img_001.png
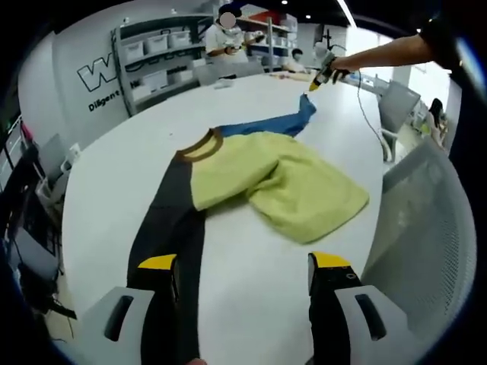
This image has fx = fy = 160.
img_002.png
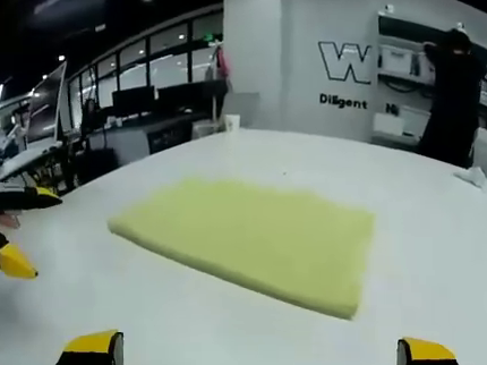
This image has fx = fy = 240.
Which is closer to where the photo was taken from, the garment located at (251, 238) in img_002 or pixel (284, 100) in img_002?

The garment located at (251, 238) in img_002.

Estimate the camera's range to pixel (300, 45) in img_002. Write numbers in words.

Two thousand three hundred sixty-nine millimetres.

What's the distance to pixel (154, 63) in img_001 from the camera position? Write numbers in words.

One thousand seven hundred twenty-two millimetres.

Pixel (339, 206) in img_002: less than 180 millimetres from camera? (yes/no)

No.

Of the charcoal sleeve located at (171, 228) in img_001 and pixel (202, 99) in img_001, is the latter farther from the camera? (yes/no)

Yes.

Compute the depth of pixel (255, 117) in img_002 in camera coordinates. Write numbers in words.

Two thousand three hundred twenty millimetres.

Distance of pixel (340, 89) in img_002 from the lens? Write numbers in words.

Two thousand three hundred forty-eight millimetres.

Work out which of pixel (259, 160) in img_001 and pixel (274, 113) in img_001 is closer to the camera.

Pixel (259, 160) in img_001.

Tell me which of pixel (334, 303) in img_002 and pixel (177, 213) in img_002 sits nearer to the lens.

Pixel (334, 303) in img_002.

